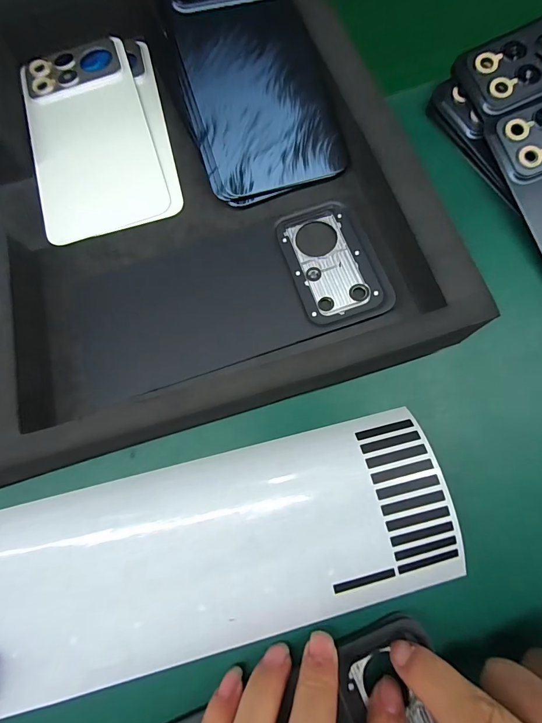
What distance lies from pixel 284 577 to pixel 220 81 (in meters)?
0.263

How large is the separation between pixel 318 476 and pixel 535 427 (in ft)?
0.394

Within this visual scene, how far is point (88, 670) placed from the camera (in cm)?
16.7

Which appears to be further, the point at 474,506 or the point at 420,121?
the point at 420,121

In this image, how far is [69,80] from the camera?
0.763 feet

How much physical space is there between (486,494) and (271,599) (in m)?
0.120

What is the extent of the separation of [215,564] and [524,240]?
0.799ft

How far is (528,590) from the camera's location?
169mm

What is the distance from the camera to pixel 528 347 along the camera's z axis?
197mm

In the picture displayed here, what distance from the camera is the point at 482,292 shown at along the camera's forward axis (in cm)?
15.2

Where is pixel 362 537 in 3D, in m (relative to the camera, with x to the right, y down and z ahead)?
(0.043, 0.083, 0.165)

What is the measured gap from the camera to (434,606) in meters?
0.172

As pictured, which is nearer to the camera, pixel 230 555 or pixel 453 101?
pixel 230 555

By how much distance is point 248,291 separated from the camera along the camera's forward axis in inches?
7.28

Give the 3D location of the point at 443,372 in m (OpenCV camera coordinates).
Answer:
(0.096, 0.006, 0.196)

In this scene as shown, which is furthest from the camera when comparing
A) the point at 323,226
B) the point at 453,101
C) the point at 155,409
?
the point at 453,101

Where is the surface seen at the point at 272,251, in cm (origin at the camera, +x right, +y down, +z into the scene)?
(0.1, -6.0, 19.0)

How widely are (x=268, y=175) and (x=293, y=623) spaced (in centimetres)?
22.9

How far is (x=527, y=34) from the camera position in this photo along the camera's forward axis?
0.209 m

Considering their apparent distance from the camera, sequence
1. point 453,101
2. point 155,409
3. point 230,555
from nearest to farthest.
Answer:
point 155,409, point 230,555, point 453,101

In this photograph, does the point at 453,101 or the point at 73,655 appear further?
the point at 453,101

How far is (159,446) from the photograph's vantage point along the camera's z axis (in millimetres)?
193

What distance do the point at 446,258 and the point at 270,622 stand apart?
0.187 meters
